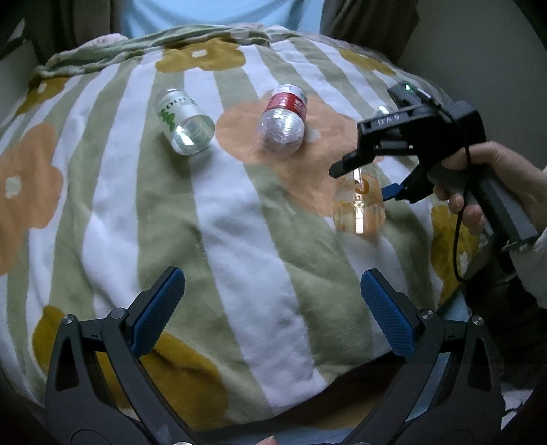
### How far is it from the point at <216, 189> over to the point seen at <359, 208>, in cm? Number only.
15.8

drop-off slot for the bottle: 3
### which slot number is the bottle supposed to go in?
The bottle goes in slot 3.

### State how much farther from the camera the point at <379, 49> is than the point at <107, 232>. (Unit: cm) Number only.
70.9

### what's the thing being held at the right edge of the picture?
A black hand-held gripper.

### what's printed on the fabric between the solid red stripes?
The stripes are green and white, not red.

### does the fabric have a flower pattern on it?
Yes, large flowers.

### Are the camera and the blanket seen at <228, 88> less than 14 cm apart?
no

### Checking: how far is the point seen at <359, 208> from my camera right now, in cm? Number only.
21.2

